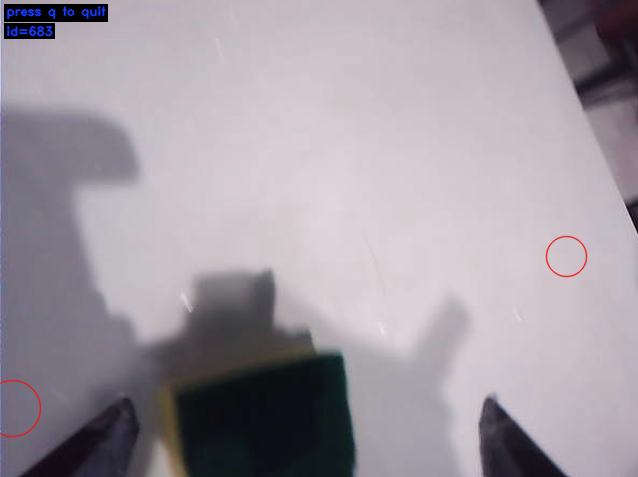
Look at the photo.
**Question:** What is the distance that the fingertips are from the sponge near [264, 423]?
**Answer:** Around 89 millimetres to the sponge near [264, 423].

